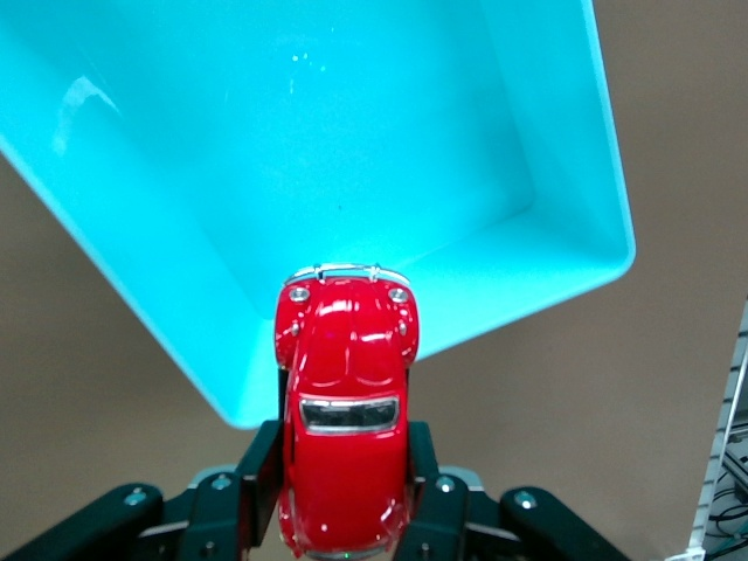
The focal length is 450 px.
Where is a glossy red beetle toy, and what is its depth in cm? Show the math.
Position in the image: (346, 318)
Opposite edges: (283, 412), (407, 412)
Apparent size = 407 - 283 = 124 px
Real size ~ 3.7 cm
Depth = focal length * real size / apparent size = 450 * 3.7 / 124 = 13.4 cm
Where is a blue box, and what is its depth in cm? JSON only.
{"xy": [219, 146], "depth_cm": 28.0}
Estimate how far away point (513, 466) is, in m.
0.461
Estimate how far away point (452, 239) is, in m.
0.331
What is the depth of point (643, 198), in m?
0.341
